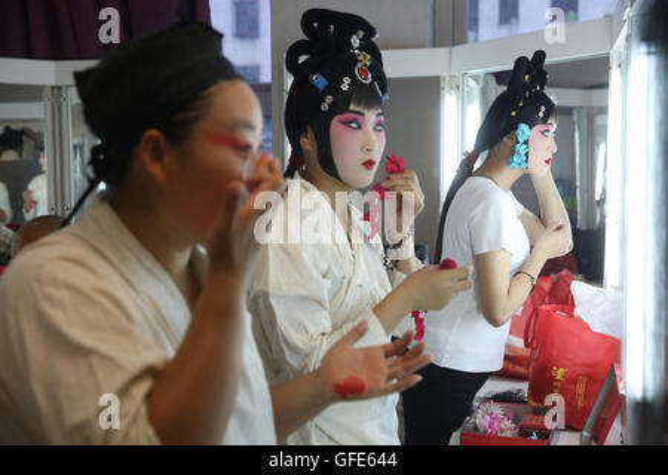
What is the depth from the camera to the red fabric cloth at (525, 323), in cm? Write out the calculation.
Edge pixels: (568, 271), (499, 377)
True span across the view ≈ 43.5 cm
Span in pixels = √((568 - 499)² + (377 - 271)²) = 126 px
Focal length ≈ 690 px
Depth = focal length · true span / span in pixels = 690 · 43.5 / 126 = 238.2 cm
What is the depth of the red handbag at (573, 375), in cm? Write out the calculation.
Edge pixels: (576, 317), (532, 403)
True span across the view ≈ 23.1 cm
Span in pixels = √((576 - 532)² + (403 - 317)²) = 97 px
Depth = focal length · true span / span in pixels = 690 · 23.1 / 97 = 164.3 cm
